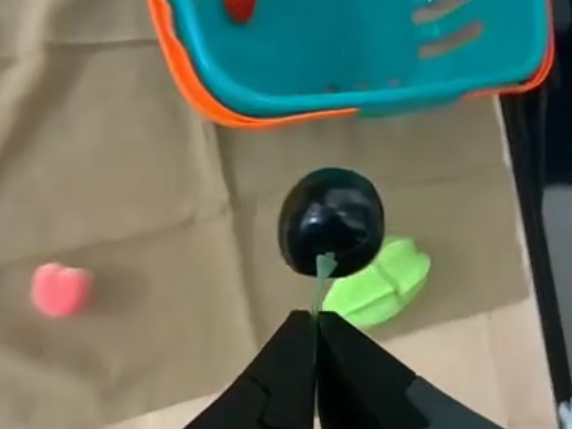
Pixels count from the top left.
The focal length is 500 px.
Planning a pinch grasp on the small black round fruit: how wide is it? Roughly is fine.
1 inch
